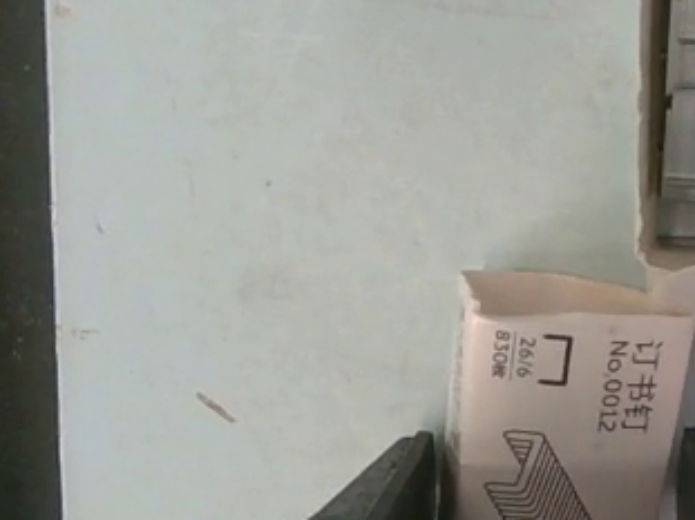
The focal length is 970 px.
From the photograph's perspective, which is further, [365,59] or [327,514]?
[365,59]

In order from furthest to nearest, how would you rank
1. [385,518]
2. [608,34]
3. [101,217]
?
[101,217], [608,34], [385,518]

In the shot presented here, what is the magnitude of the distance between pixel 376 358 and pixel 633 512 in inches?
1.80

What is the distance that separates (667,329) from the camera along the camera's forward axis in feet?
0.397

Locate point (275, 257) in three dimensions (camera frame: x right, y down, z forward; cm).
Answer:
(-1.0, 0.0, 15.0)

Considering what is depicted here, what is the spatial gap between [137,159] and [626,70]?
0.071 metres

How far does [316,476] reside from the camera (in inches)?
6.21

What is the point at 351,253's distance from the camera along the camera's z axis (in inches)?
5.77

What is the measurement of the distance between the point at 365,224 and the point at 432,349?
0.021m

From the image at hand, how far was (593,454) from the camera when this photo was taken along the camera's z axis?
0.414 feet

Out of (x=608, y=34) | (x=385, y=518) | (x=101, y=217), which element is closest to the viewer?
(x=385, y=518)

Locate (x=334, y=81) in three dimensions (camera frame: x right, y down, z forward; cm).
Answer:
(-0.1, -2.5, 14.1)

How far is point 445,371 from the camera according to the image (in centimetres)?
14.8

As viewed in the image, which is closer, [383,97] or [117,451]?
[383,97]

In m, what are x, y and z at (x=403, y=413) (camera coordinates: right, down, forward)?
(0.009, 0.024, 0.151)

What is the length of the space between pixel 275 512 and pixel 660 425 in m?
0.067

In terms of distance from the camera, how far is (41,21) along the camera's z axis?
0.550 ft

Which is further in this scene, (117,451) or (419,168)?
(117,451)

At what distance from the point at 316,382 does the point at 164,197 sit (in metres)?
0.035

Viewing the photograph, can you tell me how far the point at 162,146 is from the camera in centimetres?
14.9

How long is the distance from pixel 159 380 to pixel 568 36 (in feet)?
0.269

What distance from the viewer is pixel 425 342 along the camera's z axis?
147 mm

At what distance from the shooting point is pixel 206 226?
0.151m
